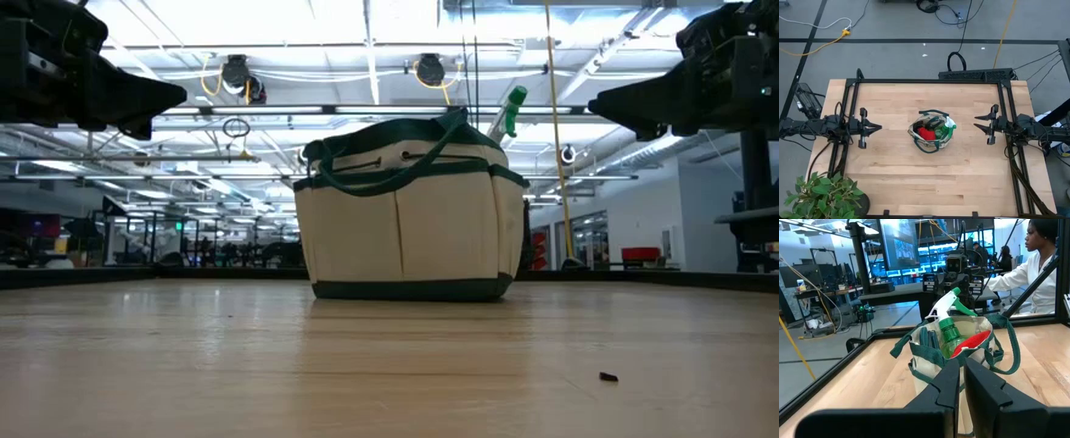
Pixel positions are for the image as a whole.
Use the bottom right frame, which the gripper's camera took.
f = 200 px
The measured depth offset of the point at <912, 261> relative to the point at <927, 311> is 0.29 m.
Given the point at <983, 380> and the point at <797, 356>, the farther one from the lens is the point at <797, 356>.
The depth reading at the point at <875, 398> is 0.43 m.
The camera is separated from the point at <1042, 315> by 0.74 m.
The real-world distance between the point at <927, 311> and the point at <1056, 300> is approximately 0.63 m.
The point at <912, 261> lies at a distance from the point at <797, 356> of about 3.05 m.
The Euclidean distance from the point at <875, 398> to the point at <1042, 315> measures 0.69 m.
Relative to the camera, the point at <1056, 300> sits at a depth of 0.67 m.
